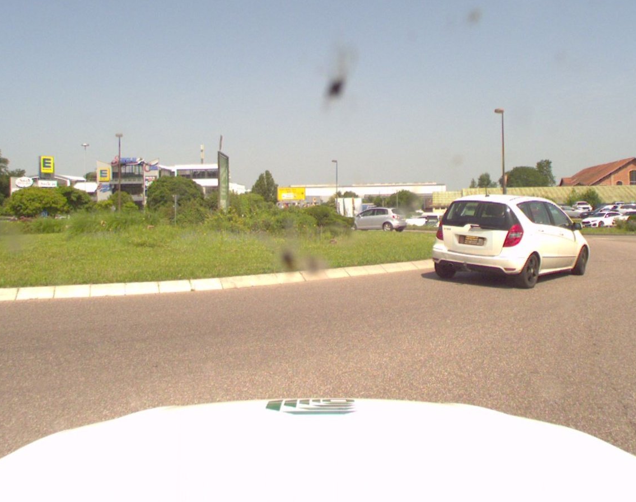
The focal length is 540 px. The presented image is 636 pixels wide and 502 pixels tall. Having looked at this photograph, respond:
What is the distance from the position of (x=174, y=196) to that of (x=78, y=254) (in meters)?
37.4

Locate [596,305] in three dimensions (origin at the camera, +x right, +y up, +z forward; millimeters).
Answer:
(3879, -727, 7846)

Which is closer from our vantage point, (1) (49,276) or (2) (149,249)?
(1) (49,276)

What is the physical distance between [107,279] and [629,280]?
940cm

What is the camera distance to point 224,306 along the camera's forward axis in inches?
292

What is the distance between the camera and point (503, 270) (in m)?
8.89

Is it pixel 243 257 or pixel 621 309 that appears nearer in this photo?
pixel 621 309

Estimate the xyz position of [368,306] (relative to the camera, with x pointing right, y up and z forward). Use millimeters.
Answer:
(659, -723, 7469)

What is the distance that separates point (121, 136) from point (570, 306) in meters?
44.1

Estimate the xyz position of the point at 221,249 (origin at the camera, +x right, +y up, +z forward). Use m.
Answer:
(-2.34, 0.07, 12.98)

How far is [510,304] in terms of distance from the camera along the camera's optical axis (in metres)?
7.84

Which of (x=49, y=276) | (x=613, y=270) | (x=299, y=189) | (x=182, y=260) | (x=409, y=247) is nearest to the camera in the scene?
(x=49, y=276)

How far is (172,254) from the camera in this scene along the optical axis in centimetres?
1175

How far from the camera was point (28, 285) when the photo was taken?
8206 mm

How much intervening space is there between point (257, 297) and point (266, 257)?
3.55 meters

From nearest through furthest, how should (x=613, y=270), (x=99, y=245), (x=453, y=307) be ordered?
(x=453, y=307)
(x=613, y=270)
(x=99, y=245)

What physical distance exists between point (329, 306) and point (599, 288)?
16.1 ft

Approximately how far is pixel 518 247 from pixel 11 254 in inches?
411

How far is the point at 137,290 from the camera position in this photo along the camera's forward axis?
855 centimetres

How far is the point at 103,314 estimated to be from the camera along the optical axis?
22.4ft

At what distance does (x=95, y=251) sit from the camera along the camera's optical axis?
40.0ft

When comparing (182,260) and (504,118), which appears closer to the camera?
(182,260)

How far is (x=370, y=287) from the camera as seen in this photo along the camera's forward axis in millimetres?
8965
